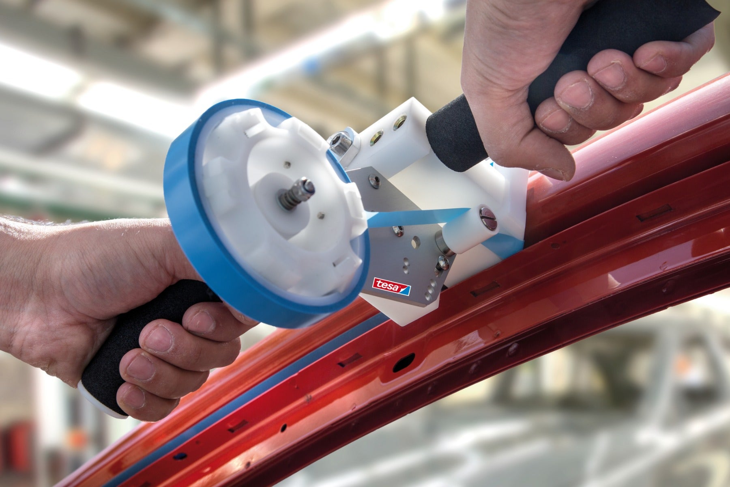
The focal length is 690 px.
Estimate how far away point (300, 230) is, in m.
0.33
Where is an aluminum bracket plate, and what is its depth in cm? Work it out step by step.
Pixel: (399, 246)
Edge pixels: (368, 167), (423, 306)
Apparent size = √((423 - 368)² + (306 - 167)²) = 149 px
Real size ≈ 8.5 cm
Depth = focal length × real size / apparent size = 690 × 8.5 / 149 = 39.4 cm
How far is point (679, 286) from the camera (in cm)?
40.6
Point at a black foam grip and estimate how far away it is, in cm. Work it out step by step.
Pixel: (129, 337)
Edge pixels: (87, 389), (193, 281)
Apparent size = √((193 - 87)² + (389 - 281)²) = 151 px
Real size ≈ 10.4 cm
Depth = focal length × real size / apparent size = 690 × 10.4 / 151 = 47.5 cm
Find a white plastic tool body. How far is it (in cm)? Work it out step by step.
Pixel: (441, 192)
Edge pixels: (388, 113), (489, 266)
Apparent size = √((489 - 388)² + (266 - 113)²) = 183 px
Real size ≈ 10.9 cm
Depth = focal length × real size / apparent size = 690 × 10.9 / 183 = 41.1 cm
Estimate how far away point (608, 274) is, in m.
0.41
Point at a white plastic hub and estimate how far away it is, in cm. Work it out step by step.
Pixel: (258, 216)
Edge pixels: (222, 114), (340, 298)
Apparent size = √((340 - 222)² + (298 - 114)²) = 219 px
Real size ≈ 10.3 cm
Depth = focal length × real size / apparent size = 690 × 10.3 / 219 = 32.5 cm
